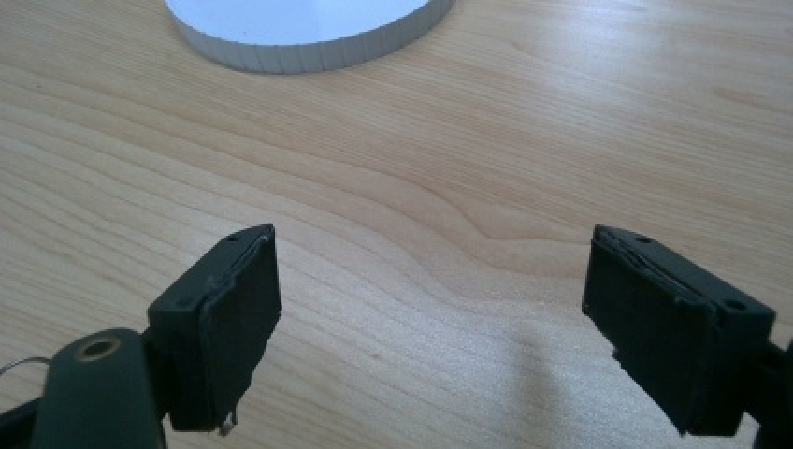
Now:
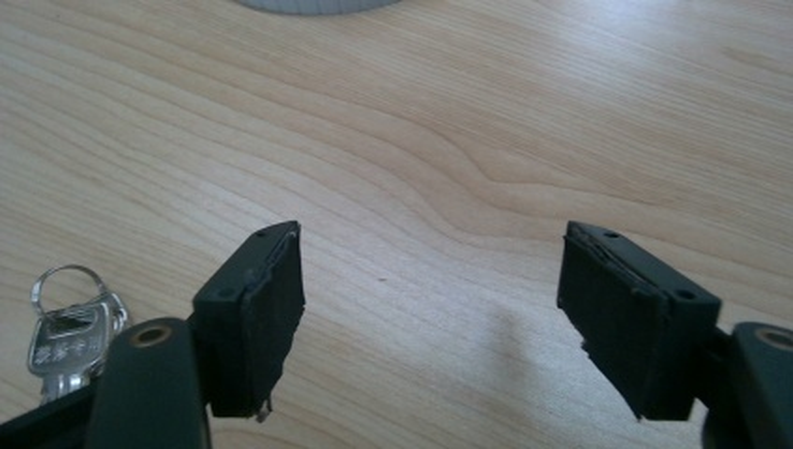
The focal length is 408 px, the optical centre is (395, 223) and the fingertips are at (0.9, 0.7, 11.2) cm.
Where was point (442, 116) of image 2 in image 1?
[432, 172]
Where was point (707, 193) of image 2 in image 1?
[719, 241]
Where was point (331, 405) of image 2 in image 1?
out of view
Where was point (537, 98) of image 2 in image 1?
[530, 147]
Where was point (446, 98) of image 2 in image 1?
[434, 151]
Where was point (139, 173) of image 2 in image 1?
[114, 246]
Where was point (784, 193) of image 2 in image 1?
out of view
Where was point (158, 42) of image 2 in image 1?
[139, 107]
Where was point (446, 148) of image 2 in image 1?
[438, 205]
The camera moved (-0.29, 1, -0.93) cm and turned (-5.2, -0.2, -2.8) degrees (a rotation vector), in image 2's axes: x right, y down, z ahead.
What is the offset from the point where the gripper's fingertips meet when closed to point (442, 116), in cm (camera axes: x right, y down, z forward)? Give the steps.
In image 1: (432, 172)
Lens distortion: small
Corrected for the turn = (432, 172) rotated by (5.2, 0.2, 2.8) degrees = (437, 136)
Shift in y = 136 - 116 = 20 px
Pixels from centre = 136 - 223 = -87 px
Depth = (focal length * move down - pixels from centre * move ahead) / shift = (408 * 1 - (-87) * (-0.93)) / 20 = (408 - 80.91) / 20 = 327.09 / 20 = 16.4 cm
Right of the camera = (x - centre x) * depth / focal length = (442 - 395) * 16.4 / 408 = 1.9 cm
Down from the camera = (y - centre y) * depth / focal length = (116 - 223) * 16.4 / 408 = -4.3 cm
Offset = (right, down, depth) - fingertips = (1.9, -4.3, 16.4) - (0.9, 0.7, 11.2) = (1.0, -5.0, 5.2) cm
Between the fingers? no
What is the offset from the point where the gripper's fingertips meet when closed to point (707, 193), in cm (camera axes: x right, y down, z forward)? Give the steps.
In image 1: (719, 241)
Lens distortion: small
Corrected for the turn = (719, 241) rotated by (5.2, 0.2, 2.8) degrees = (720, 220)
Shift in y = 220 - 193 = 27 px
Pixels from centre = 220 - 223 = -3 px
Depth = (focal length * move down - pixels from centre * move ahead) / shift = (408 * 1 - (-3) * (-0.93)) / 27 = (408 - 2.79) / 27 = 405.21 / 27 = 15.0 cm
Right of the camera = (x - centre x) * depth / focal length = (707 - 395) * 15.0 / 408 = 11.5 cm
Down from the camera = (y - centre y) * depth / focal length = (193 - 223) * 15.0 / 408 = -1.1 cm
Offset = (right, down, depth) - fingertips = (11.5, -1.1, 15.0) - (0.9, 0.7, 11.2) = (10.6, -1.8, 3.8) cm
Between the fingers? no
